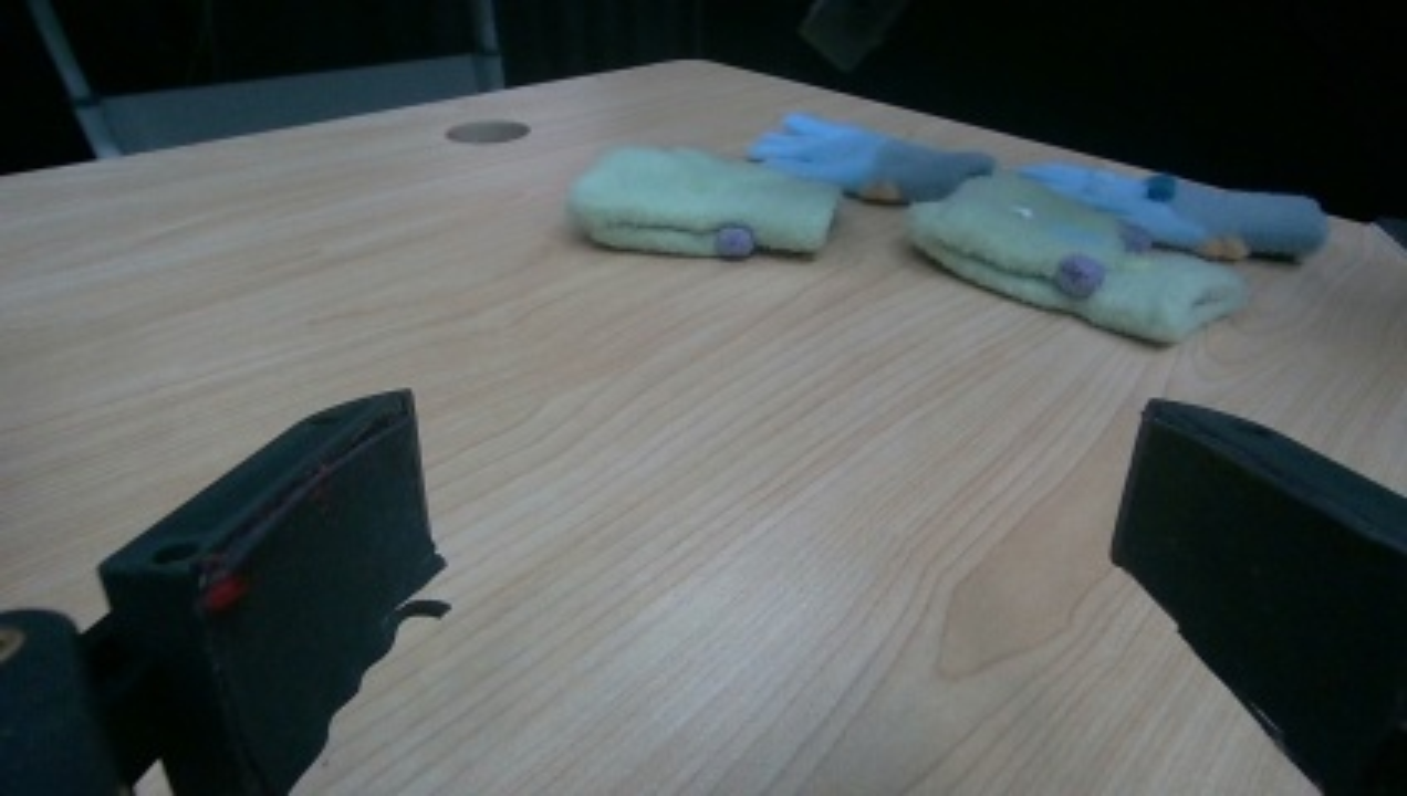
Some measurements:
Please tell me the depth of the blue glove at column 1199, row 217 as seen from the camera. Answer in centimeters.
It's about 32.1 centimeters away.
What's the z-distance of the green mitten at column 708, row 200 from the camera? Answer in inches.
11.7 inches from the camera.
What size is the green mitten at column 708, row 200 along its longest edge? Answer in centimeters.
Somewhere around 10.8 centimeters.
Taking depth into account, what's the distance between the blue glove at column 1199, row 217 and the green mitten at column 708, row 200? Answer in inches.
approx 8.7 inches
